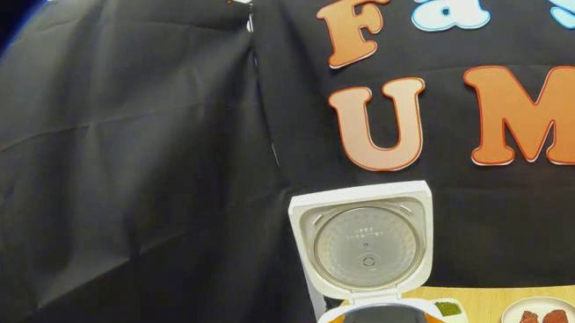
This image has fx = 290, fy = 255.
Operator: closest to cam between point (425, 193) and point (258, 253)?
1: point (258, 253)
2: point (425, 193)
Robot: 2
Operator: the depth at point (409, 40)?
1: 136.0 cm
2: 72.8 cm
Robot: 2
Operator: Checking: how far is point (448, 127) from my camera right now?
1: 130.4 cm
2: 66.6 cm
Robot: 2
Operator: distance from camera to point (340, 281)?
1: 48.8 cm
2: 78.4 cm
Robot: 1
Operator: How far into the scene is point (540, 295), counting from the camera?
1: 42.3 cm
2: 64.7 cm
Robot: 1
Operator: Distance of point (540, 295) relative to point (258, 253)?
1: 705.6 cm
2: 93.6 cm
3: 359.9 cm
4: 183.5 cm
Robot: 2
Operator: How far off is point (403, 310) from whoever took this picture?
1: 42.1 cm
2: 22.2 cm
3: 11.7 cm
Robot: 1
